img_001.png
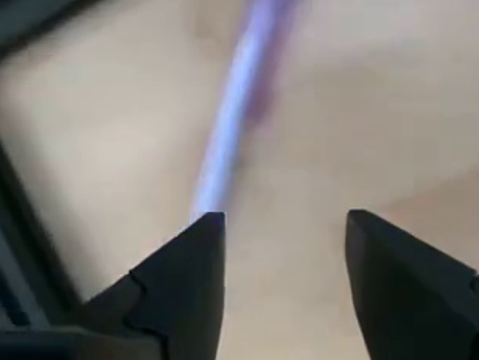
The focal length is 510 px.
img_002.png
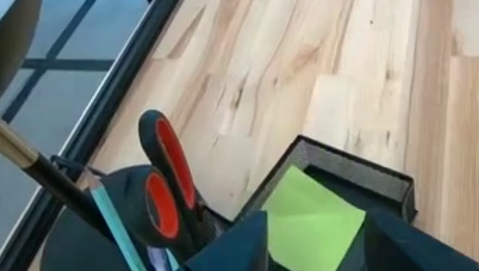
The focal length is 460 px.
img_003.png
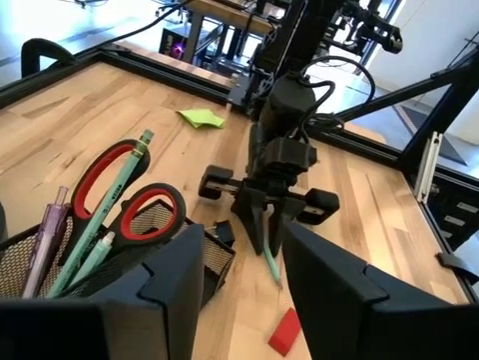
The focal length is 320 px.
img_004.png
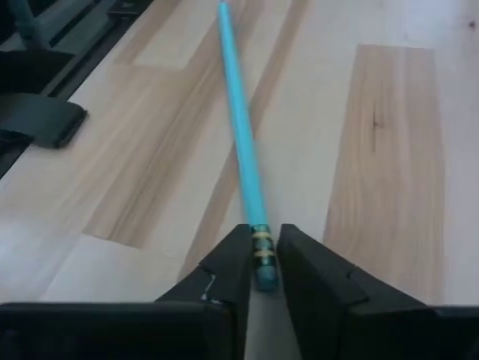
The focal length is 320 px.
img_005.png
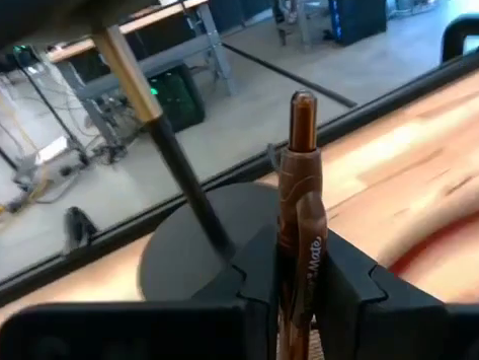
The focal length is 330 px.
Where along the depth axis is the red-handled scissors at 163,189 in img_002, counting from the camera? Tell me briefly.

226 millimeters from the camera.

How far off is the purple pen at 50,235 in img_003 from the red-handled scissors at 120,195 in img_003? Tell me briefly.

My estimate is 51 millimeters.

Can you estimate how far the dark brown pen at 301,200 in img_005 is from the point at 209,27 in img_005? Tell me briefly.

It's about 2842 millimeters.

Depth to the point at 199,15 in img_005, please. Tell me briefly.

It's roughly 2555 millimeters from the lens.

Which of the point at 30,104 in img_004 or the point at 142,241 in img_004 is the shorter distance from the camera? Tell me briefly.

The closer one is the point at 142,241 in img_004.

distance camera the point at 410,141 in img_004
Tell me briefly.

The point at 410,141 in img_004 sits about 114 millimeters away.

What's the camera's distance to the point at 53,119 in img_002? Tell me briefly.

Close to 1930 millimeters.

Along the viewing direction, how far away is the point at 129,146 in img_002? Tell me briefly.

Around 493 millimeters.

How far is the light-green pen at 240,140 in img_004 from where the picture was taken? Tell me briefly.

It's 116 millimeters away.

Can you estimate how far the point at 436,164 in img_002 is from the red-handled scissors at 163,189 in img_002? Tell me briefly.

Around 250 millimeters.

